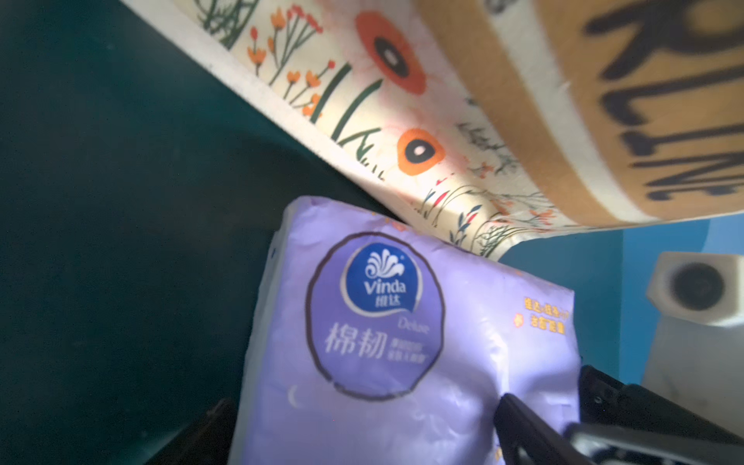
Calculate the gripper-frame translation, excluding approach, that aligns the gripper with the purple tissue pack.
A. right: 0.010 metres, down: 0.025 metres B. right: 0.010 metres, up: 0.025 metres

B.

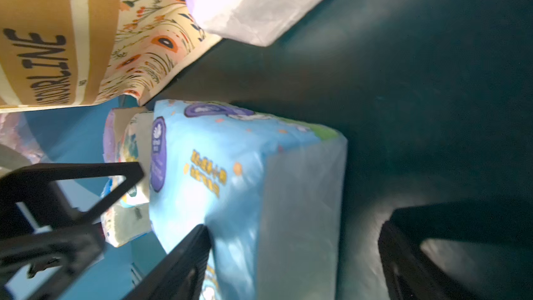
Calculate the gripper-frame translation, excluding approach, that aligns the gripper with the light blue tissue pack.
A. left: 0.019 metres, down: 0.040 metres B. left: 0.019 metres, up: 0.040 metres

B.

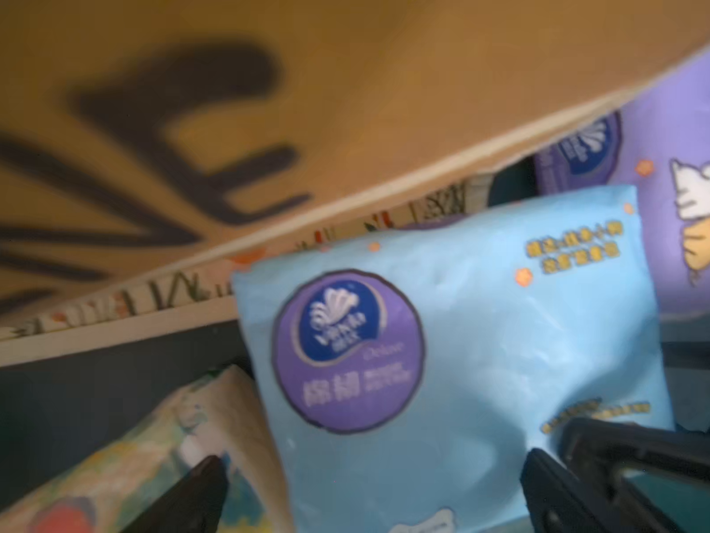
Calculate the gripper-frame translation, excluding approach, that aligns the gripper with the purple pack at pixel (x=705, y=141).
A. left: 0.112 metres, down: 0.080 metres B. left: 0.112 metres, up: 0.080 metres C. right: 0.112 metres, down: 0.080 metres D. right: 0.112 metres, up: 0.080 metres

D.

